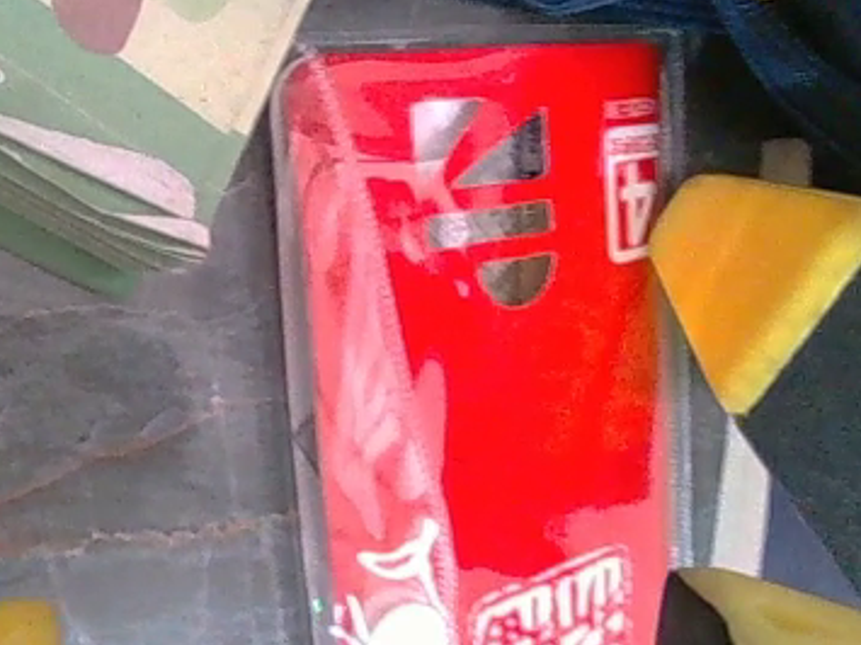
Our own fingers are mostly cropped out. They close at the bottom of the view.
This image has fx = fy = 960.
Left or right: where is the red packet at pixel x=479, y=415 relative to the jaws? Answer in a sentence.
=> To line up with the red packet at pixel x=479, y=415, the gripper must shift right.
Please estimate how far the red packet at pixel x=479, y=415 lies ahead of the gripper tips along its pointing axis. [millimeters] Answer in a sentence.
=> The approach-axis offset between the TCP and the red packet at pixel x=479, y=415 is 53 millimeters.
